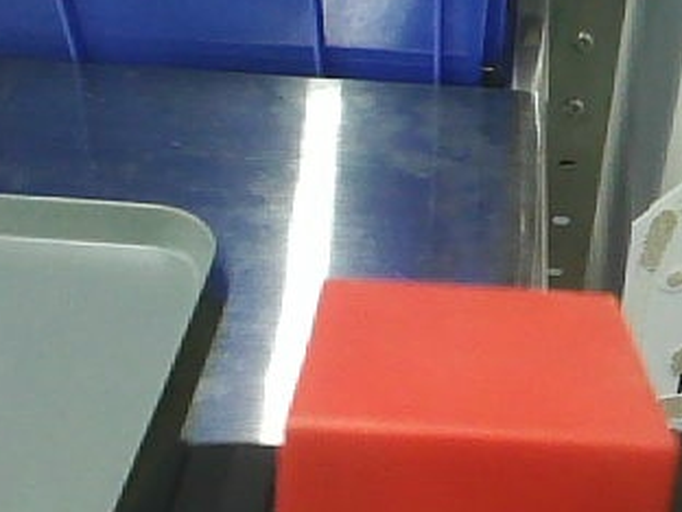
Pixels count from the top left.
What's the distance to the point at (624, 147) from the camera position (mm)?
887 millimeters
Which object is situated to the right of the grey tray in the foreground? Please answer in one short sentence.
A red block is situated to the right of the grey tray.
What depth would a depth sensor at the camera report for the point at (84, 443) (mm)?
390 millimeters
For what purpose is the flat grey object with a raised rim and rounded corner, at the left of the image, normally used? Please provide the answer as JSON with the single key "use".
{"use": "holding or carrying items"}
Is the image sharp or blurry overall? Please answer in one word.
Blurry
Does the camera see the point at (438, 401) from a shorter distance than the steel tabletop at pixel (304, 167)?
yes
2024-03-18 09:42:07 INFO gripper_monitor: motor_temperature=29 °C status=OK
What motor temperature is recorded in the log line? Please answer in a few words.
29 °C
